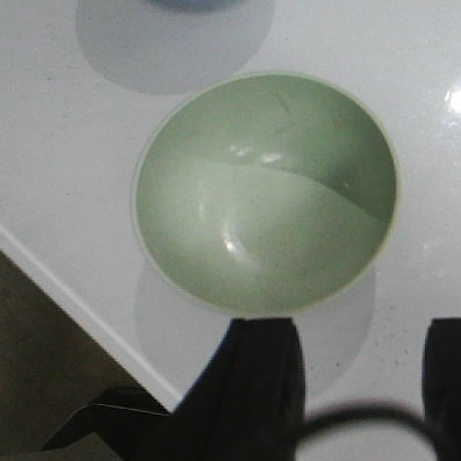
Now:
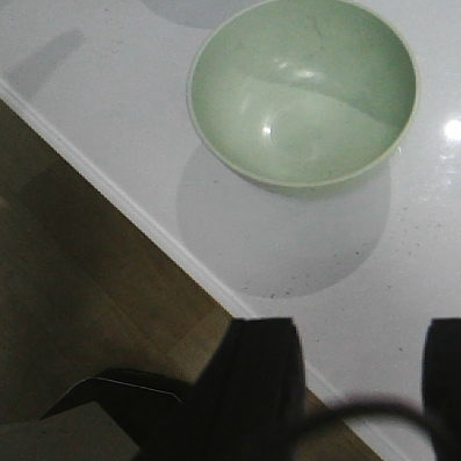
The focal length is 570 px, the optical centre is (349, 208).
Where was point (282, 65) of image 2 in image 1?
[245, 148]
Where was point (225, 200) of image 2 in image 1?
[188, 305]
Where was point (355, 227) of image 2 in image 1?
[336, 332]
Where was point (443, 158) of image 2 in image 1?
[433, 243]
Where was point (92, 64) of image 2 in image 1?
[35, 144]
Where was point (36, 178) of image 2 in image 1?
hidden
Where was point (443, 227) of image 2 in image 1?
hidden
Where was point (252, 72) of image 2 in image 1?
[211, 159]
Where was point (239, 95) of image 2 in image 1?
[197, 187]
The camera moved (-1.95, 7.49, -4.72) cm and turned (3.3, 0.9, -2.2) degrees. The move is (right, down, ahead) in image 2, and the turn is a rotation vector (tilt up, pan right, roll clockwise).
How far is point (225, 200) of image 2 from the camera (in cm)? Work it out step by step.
In image 1: (188, 305)
Lens distortion: small
Without the rotation = (188, 305) rotated by (-3.3, -0.9, 2.2) degrees = (172, 333)
Shift in y = 333 - 200 = 133 px
Pixels from centre = 333 - 208 = 125 px
Depth = (focal length × move down - pixels from centre × move ahead) / shift = (570 × 7.49 - 125 × (-4.72)) / 133 = (4269.3 - (-590)) / 133 = 4859.3 / 133 = 36.5 cm
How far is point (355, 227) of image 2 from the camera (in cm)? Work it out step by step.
In image 1: (336, 332)
Lens distortion: small
Without the rotation = (336, 332) rotated by (-3.3, -0.9, 2.2) degrees = (321, 366)
Shift in y = 366 - 227 = 139 px
Pixels from centre = 366 - 208 = 158 px
Depth = (focal length × move down - pixels from centre × move ahead) / shift = (570 × 7.49 - 158 × (-4.72)) / 139 = (4269.3 - (-745.76)) / 139 = 5015.06 / 139 = 36.1 cm
